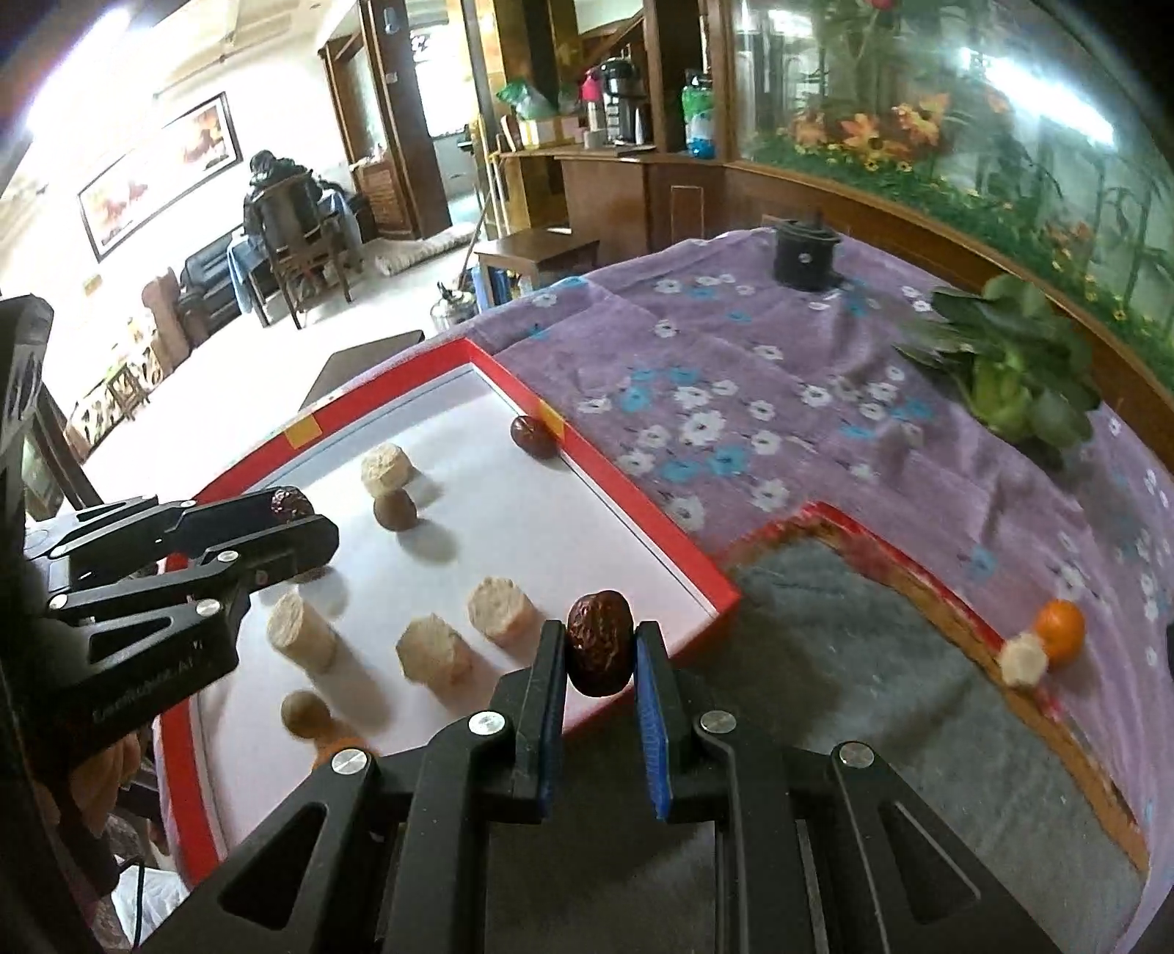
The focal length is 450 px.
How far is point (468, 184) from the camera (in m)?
3.328
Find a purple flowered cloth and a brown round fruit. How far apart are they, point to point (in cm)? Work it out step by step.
Purple flowered cloth: at (748, 398), depth ≈ 26.4 cm
Brown round fruit: at (601, 657), depth ≈ 11.0 cm
Gap across the image ≈ 14.6 cm
Depth gap = 26.4 − 11.0 = 15.4 cm
Distance = √(gap across the image² + depth gap²) = √(14.6² + 15.4²) = 21.2 cm
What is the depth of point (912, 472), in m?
0.217
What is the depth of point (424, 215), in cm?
276.0
